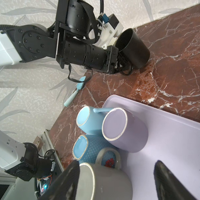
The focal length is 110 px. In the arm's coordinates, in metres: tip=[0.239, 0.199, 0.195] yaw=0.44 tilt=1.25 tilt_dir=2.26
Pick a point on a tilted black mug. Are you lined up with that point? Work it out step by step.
Tilted black mug: at (132, 47)
Going straight down, the gripper lands at: (175, 184)
Error right in the image ≈ 0.013 m (as if seen from straight overhead; perspective puts the point's pixel left of the landing spot)
Error up in the image ≈ 0.302 m
Image right, in the arm's axes = (cos(yaw), sin(yaw)) = (cos(0.44), sin(0.44)) = (0.905, 0.426)
Image up, in the arm's axes = (-sin(yaw), cos(yaw)) = (-0.426, 0.905)
Move = error right * image right + error up * image up = 0.013 * (0.905, 0.426) + 0.302 * (-0.426, 0.905) = (-0.117, 0.279) m
Goal = tip + move = (0.239, 0.199) + (-0.117, 0.279) = (0.122, 0.478) m
Distance to move = sqrt((-0.117)^2 + 0.279^2) = 0.303 m
Lined up (within 0.02 m)? 0.303 >= 0.02, so no
